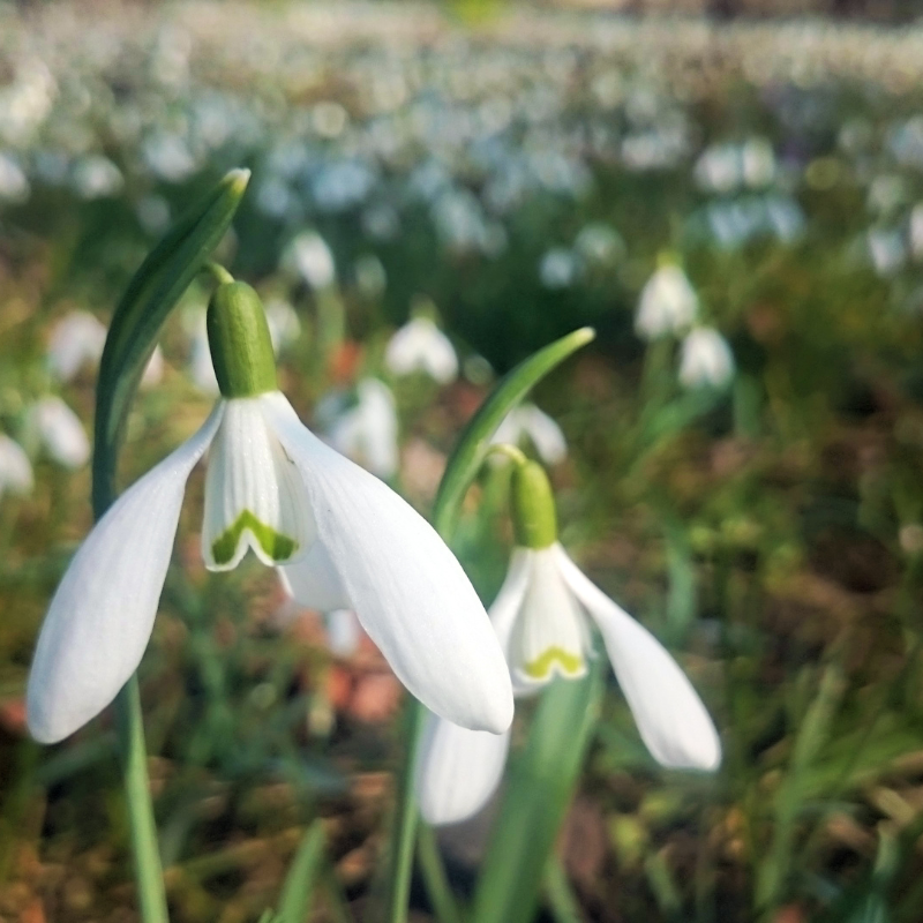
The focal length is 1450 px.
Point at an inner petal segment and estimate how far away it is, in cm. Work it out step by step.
Position in the image: (253, 494)
Opposite edges: (240, 398), (264, 563)
Size in the image = √((264 − 240)² + (563 − 398)²) = 167 px
Physical size ≈ 1.1 cm
Distance from the camera = focal length × physical size ÷ size in the image = 1450 × 1.1 ÷ 167 = 9.6 cm
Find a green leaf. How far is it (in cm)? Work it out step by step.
Position in the image: (149, 319)
Opposite edges: (94, 509), (232, 170)
Size in the image = √((232 − 94)² + (509 − 170)²) = 366 px
Physical size ≈ 2.3 cm
Distance from the camera = focal length × physical size ÷ size in the image = 1450 × 2.3 ÷ 366 = 9.1 cm
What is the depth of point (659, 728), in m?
0.106
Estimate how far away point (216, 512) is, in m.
0.096
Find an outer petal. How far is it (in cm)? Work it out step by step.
Position in the image: (402, 584)
Opposite edges: (272, 395), (501, 729)
Size in the image = √((501 − 272)² + (729 − 395)²) = 405 px
Physical size ≈ 2.4 cm
Distance from the camera = focal length × physical size ÷ size in the image = 1450 × 2.4 ÷ 405 = 8.6 cm
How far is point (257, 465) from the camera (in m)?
0.094
